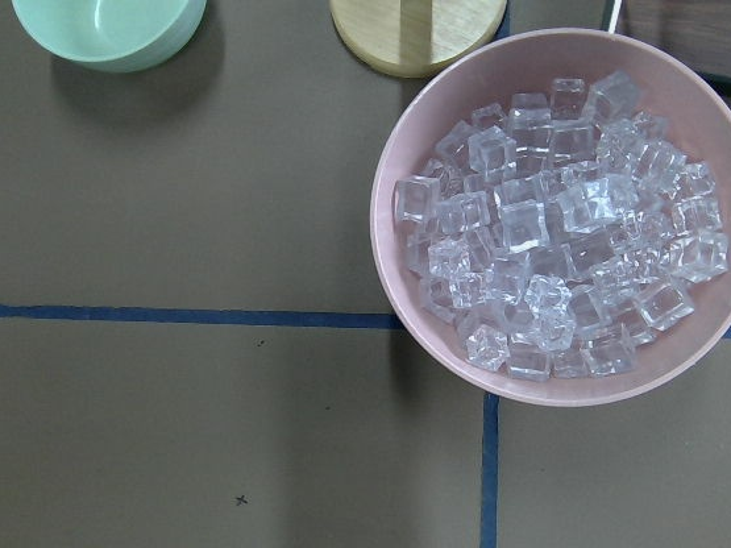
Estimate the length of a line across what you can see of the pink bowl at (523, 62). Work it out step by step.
Physical size ≈ 20.3 cm
Edges: (567, 29), (567, 405)
Size in pixels = 405 − 29 = 376 px
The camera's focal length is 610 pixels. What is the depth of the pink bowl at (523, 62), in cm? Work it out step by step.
Distance = focal length × physical size ÷ size in pixels = 610 × 20.3 ÷ 376 = 32.9 cm
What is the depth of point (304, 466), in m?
0.415
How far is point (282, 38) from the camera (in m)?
0.449
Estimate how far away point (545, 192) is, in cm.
35.4
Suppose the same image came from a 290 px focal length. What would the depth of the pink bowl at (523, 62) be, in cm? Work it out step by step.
Distance = focal length × physical size ÷ size in pixels = 290 × 20.3 ÷ 376 = 15.7 cm
